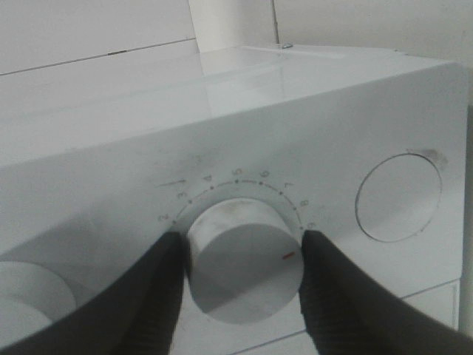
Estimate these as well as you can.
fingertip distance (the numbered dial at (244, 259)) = 0.5 in.
